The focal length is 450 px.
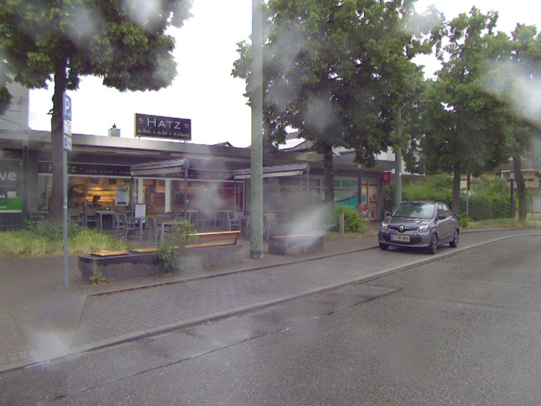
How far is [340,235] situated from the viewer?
56.4 ft

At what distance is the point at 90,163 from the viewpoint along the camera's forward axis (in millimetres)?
19282

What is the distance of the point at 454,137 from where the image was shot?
83.0 feet

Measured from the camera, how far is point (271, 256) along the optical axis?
11257 mm

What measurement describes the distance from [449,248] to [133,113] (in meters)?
13.6

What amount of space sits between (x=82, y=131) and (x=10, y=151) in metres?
3.01

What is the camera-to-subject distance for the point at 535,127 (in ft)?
98.6

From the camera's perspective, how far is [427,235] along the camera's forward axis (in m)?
14.0

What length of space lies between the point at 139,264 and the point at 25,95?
12.6m

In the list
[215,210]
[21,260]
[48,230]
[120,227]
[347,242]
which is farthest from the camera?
[215,210]

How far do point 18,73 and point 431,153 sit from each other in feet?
69.0

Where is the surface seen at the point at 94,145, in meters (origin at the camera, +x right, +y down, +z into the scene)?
(-7.40, -2.31, 18.10)

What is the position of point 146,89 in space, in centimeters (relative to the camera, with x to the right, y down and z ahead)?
(-372, -327, 1306)

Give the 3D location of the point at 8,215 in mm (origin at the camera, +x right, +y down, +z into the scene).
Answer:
(-10642, 474, 17275)

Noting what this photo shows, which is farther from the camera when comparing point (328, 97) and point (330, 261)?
point (328, 97)

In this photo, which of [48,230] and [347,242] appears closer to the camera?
[48,230]

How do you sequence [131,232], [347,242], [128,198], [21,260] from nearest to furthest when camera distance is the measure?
[21,260], [347,242], [131,232], [128,198]

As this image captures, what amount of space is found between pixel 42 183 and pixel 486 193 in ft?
106

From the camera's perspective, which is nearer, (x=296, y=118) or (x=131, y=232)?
(x=131, y=232)

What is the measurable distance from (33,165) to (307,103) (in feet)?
37.8

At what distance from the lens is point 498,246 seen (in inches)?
608

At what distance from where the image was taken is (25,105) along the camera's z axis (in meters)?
17.3

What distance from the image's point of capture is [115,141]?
18.4 metres
